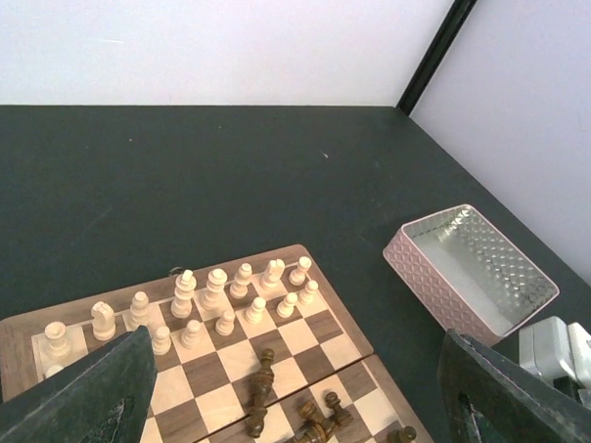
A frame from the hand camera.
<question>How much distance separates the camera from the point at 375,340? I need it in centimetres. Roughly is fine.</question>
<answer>41cm</answer>
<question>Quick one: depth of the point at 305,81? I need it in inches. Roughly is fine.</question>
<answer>29in</answer>
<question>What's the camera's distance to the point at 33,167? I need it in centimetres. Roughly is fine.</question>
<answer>43cm</answer>
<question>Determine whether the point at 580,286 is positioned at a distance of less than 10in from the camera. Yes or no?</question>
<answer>No</answer>
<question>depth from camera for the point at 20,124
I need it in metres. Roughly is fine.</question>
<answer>0.47m</answer>
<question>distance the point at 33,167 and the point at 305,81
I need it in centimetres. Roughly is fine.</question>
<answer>49cm</answer>
